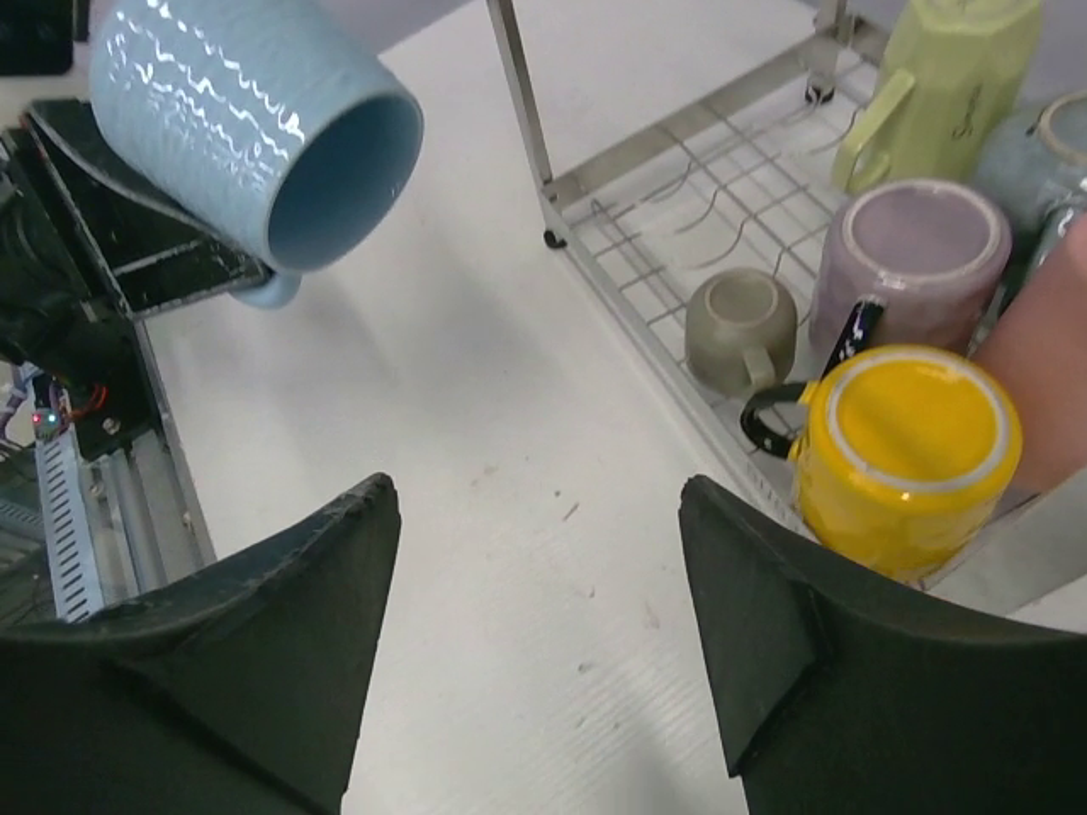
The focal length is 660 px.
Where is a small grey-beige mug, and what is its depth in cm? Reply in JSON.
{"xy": [741, 313], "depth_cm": 36.4}
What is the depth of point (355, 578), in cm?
11.6
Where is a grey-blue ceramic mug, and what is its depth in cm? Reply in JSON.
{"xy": [262, 118], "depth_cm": 22.6}
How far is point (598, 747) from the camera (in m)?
0.364
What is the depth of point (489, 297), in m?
0.543
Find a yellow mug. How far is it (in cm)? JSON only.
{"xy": [907, 449], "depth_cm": 27.0}
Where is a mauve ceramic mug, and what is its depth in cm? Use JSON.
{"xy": [919, 245], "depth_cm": 31.8}
